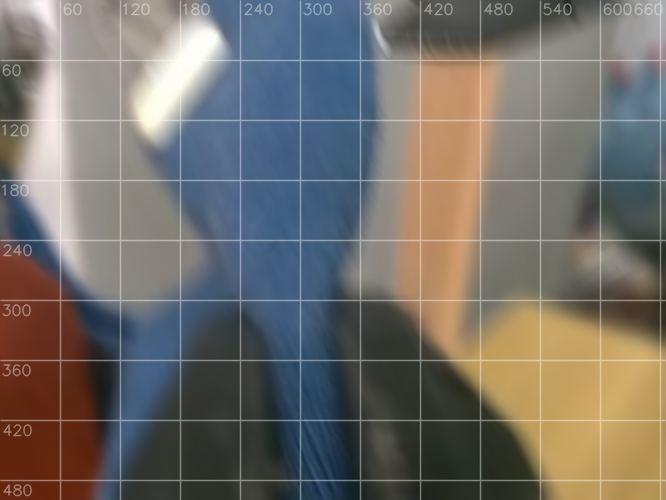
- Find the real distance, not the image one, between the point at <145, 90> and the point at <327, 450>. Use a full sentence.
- The segment joining the point at <145, 90> and the point at <327, 450> has a length of 81 millimeters.
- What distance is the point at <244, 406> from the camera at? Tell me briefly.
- The depth of the point at <244, 406> is 75 millimeters.
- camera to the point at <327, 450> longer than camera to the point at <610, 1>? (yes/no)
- no
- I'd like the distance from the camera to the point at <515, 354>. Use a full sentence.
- The point at <515, 354> lies at roughly 548 millimeters from the camera.
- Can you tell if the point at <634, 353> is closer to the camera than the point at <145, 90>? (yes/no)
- no
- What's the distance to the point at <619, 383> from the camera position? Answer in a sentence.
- The distance between the camera and the point at <619, 383> comes out to 532 millimeters.
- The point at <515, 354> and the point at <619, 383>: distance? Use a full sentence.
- The estimated distance from the point at <619, 383> to the point at <515, 354> is 69 millimeters.
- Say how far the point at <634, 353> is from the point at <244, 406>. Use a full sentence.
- The segment joining the point at <634, 353> and the point at <244, 406> has a length of 545 millimeters.
